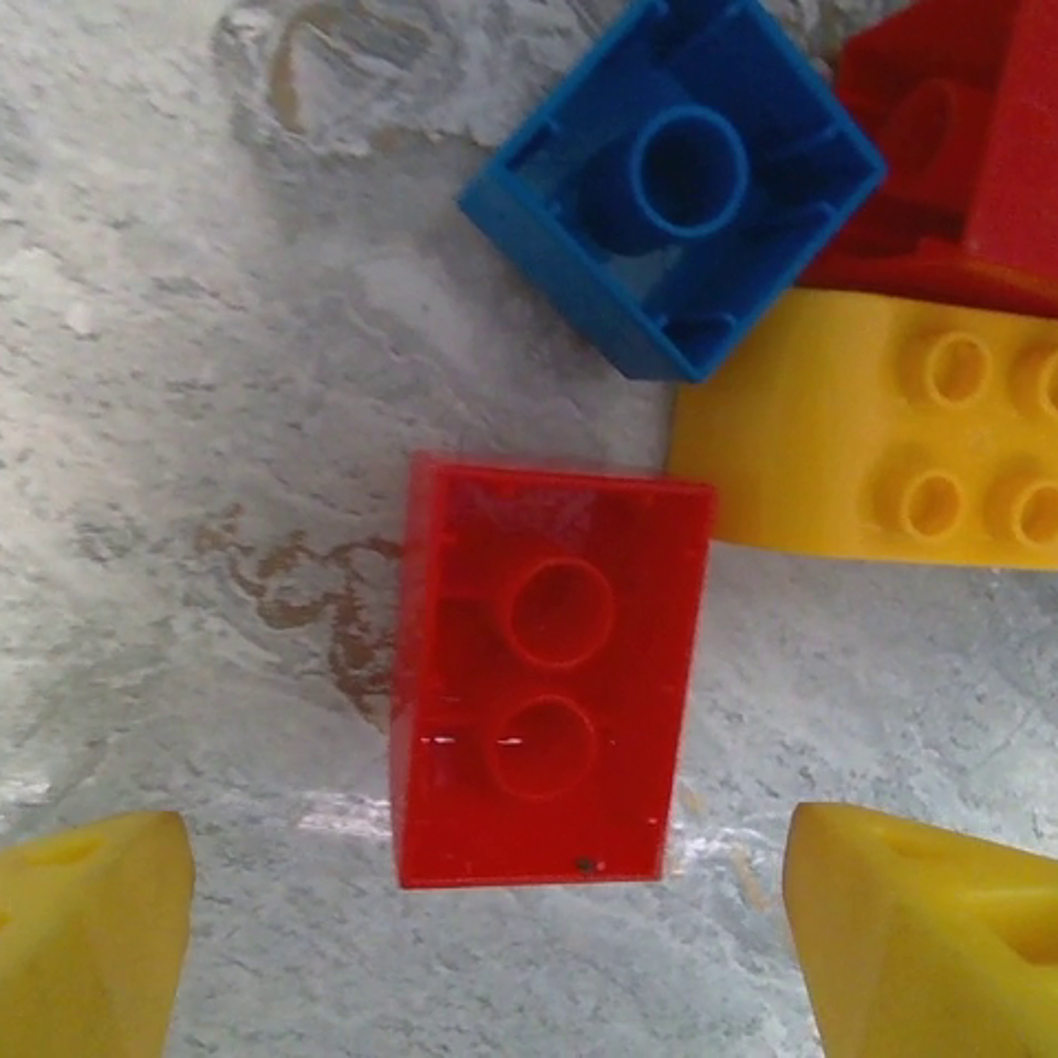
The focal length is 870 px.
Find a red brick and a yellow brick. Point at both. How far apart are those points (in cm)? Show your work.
Red brick: at (549, 673), depth ≈ 10.1 cm
Yellow brick: at (913, 441), depth ≈ 10.3 cm
Gap in the image plane ≈ 5.1 cm
Depth gap = 10.3 - 10.1 = 0.2 cm
Distance = √(gap in the image plane² + depth gap²) = √(5.1² + 0.2²) = 5.1 cm
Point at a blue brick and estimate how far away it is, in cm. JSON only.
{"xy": [677, 177], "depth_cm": 9.7}
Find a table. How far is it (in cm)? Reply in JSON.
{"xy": [20, 331], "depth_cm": 9.9}
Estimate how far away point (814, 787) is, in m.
0.134
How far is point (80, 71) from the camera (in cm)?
9.6
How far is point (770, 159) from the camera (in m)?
0.099
